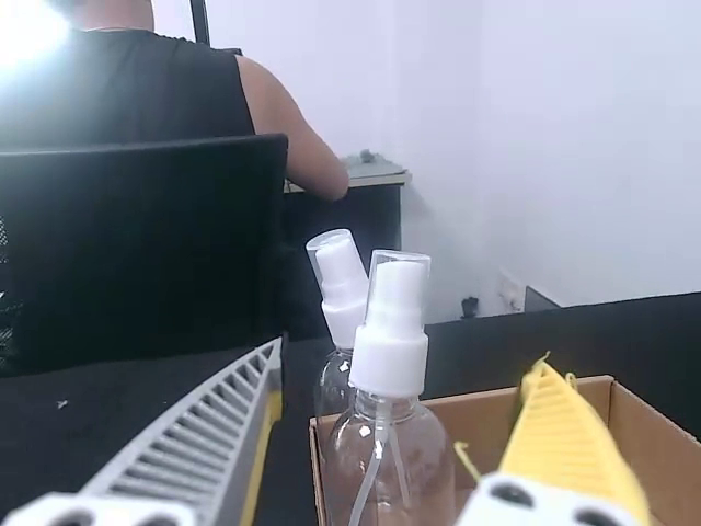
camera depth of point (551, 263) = 140 centimeters
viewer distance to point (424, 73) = 176 centimeters
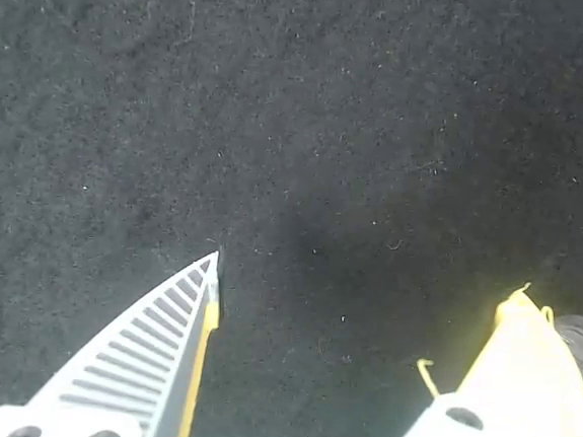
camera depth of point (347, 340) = 18 centimeters
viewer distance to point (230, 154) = 16 centimeters
